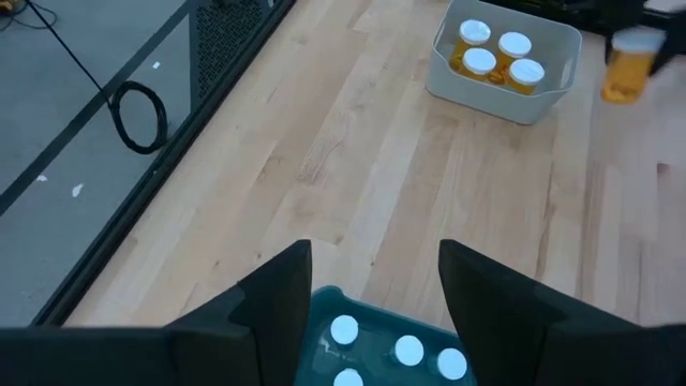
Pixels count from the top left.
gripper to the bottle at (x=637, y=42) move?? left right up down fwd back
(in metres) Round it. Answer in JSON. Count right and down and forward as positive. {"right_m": 0.29, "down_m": -0.08, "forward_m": 0.29}
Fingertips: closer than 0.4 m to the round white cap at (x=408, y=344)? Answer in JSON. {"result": true}
